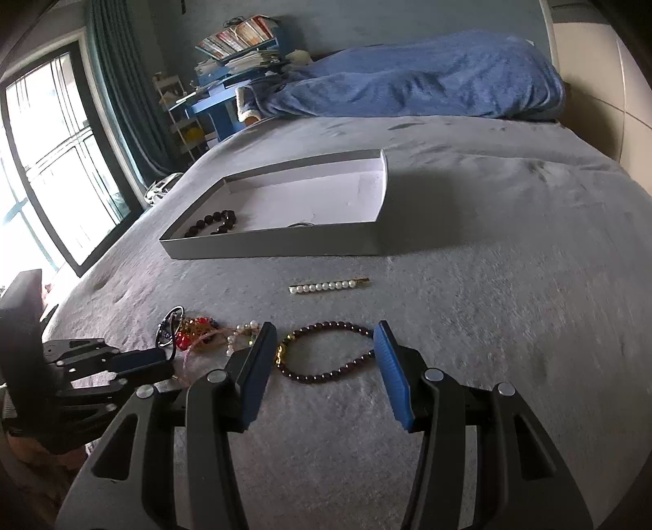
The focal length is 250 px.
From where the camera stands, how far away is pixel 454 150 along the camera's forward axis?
1.274 ft

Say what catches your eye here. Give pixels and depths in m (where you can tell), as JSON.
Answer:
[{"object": "window", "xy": [45, 163]}, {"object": "pearl bar clip", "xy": [326, 285], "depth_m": 0.208}, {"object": "black bead bracelet", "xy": [209, 219]}, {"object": "dark bead bracelet", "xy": [326, 353]}, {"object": "shallow grey box", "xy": [285, 245], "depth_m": 0.241}]

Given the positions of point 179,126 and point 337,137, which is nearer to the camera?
point 337,137

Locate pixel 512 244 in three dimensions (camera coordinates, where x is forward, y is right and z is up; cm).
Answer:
(19.0, 18.2, 2.2)

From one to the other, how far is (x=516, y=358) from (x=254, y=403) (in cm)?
15.7

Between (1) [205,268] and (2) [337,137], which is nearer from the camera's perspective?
(1) [205,268]

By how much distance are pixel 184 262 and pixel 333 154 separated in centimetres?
26.5

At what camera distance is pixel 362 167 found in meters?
0.352

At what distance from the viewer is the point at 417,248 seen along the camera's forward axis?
219 millimetres

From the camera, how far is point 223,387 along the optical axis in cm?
6.7

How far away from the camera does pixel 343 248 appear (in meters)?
0.228

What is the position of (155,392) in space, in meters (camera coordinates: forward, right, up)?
(0.061, -0.055, -0.041)

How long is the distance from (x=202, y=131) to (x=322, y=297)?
2399 millimetres

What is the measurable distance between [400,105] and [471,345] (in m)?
0.909

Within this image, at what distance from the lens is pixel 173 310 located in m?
0.232

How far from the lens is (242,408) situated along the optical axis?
2.50 inches

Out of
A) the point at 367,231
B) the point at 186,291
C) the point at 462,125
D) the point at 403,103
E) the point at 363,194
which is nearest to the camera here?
the point at 367,231

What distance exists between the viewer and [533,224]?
0.200 m
